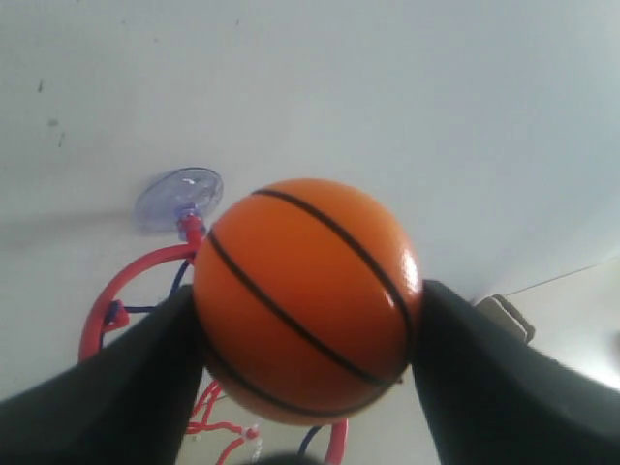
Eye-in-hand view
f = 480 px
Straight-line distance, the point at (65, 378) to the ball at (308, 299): 4.6 cm.
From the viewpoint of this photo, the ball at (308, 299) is 10.0 cm away.
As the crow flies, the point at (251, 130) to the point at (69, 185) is 7.1 cm.
